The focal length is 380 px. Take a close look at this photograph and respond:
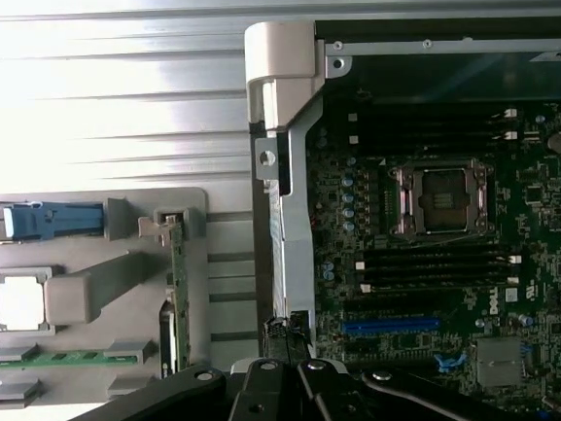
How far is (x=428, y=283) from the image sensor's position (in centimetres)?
36.3

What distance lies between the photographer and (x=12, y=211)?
0.662 feet

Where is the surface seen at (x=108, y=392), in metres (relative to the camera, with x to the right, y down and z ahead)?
(-0.159, 0.168, 0.341)

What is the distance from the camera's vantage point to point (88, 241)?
36.1 centimetres

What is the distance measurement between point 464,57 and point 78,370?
1.369 ft

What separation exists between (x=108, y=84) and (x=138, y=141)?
0.062 metres

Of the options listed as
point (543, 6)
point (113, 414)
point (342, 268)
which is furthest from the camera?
point (543, 6)

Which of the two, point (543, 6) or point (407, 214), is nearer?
point (407, 214)

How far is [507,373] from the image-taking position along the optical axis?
37.0 cm

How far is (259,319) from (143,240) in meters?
0.135

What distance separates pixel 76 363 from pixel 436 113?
0.404m

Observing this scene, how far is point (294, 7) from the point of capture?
0.374m

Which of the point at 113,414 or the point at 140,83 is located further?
the point at 140,83

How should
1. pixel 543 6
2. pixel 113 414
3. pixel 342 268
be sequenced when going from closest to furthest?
1. pixel 113 414
2. pixel 342 268
3. pixel 543 6

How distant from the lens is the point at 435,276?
0.366 metres

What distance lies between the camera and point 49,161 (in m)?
0.364

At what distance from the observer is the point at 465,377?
372 mm

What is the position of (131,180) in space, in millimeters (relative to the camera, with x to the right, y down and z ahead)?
(-145, -29, 368)

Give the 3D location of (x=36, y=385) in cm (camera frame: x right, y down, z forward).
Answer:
(-23.6, 17.0, 35.4)

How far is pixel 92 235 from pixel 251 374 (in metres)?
0.263

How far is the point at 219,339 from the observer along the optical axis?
1.227ft

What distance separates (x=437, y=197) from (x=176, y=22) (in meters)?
0.300
